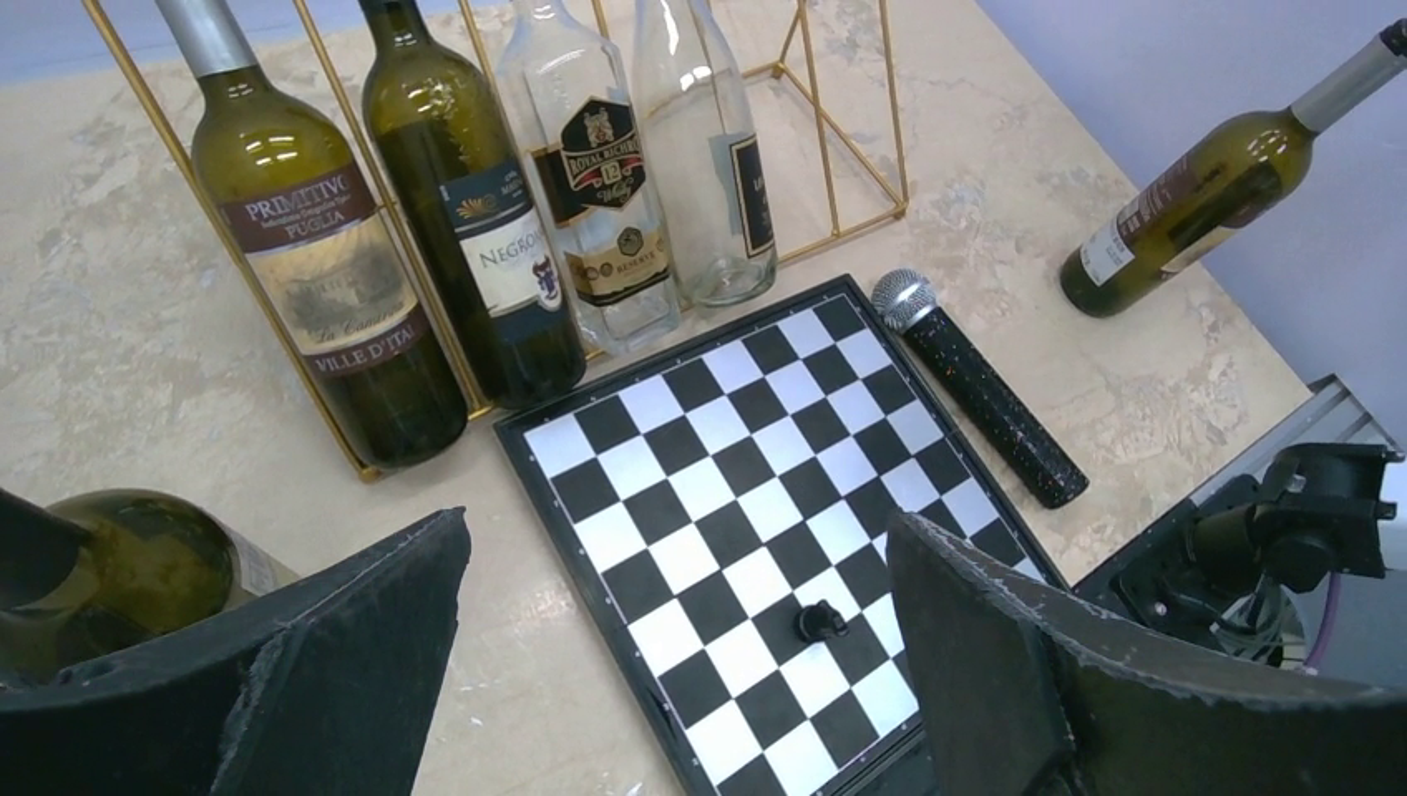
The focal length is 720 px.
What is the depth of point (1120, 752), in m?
0.07
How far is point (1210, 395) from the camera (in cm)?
67.4
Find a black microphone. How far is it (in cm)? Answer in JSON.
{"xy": [906, 299], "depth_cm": 57.4}
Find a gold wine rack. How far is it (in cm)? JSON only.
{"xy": [774, 70], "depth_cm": 70.9}
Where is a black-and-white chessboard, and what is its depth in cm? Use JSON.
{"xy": [720, 471], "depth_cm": 49.8}
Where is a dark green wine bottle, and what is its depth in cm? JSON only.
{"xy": [281, 178], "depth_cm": 34.2}
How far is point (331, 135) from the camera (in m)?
0.36
